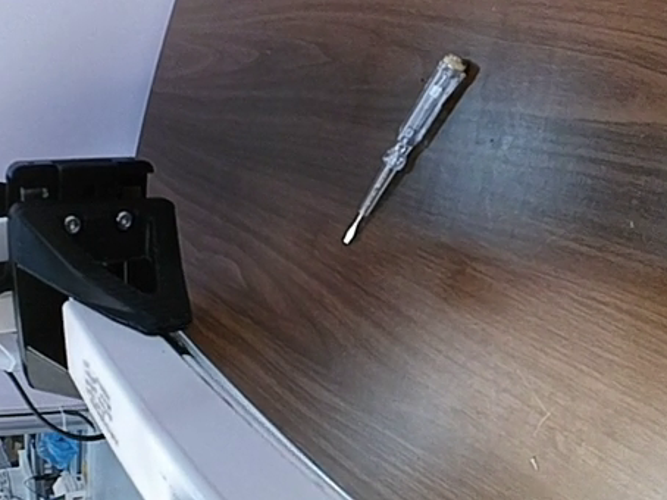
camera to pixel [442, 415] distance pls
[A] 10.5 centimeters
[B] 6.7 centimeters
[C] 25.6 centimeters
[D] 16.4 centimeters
[C]
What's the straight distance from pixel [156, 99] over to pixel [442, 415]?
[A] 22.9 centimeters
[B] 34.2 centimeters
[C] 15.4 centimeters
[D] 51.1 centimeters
[D]
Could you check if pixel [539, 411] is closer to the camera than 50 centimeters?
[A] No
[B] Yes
[B]
